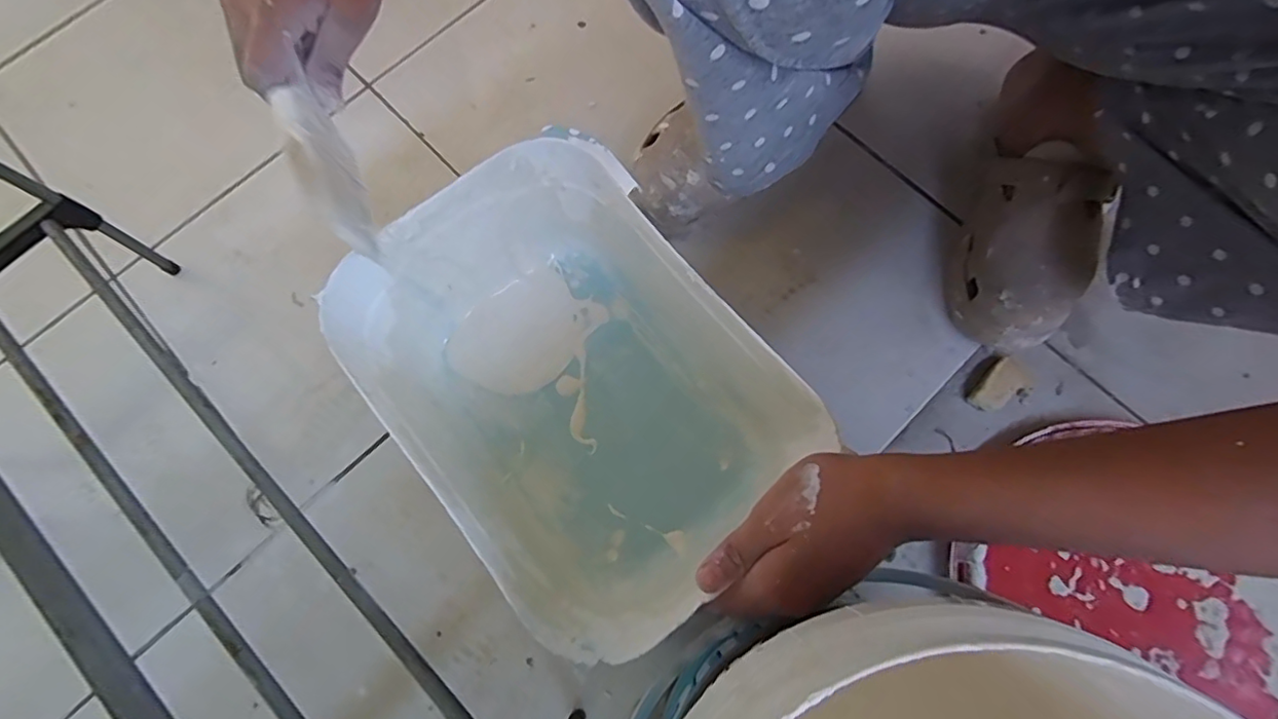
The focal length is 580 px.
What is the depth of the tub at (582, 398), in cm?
42.2
